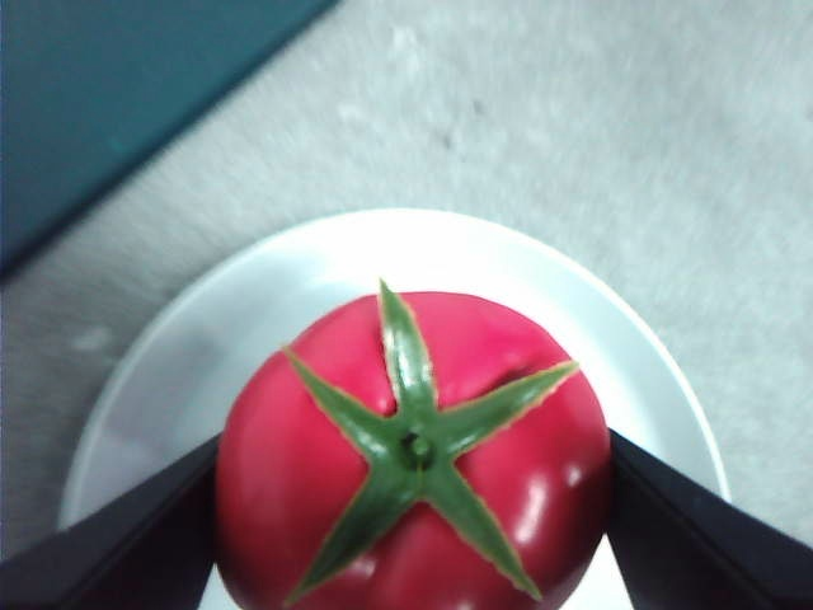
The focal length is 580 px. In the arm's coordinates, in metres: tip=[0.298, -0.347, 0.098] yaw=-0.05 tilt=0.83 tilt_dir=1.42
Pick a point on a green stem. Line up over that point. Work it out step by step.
Green stem: at (418, 446)
Spot straight below the gripper: (420, 444)
Error right in the picture ≈ -0.003 m
Error up in the picture ≈ -0.006 m
Picture right, in the arm's axes = (cos(yaw), sin(yaw)) = (cos(-0.05), sin(-0.05)) = (0.999, -0.050)
Picture up, in the arm's axes = (-sin(yaw), cos(yaw)) = (0.050, 0.999)
Move = error right · picture right + error up · picture up = -0.003 · (0.999, -0.050) + (-0.006) · (0.050, 0.999) = (-0.003, -0.006) m
Goal = tip + move = (0.298, -0.347) + (-0.003, -0.006) = (0.295, -0.353) m
Distance to move = √((-0.003)² + (-0.006)²) = 0.007 m
Lined up to begin with (within 0.02 m)? 0.007 < 0.02, so yes
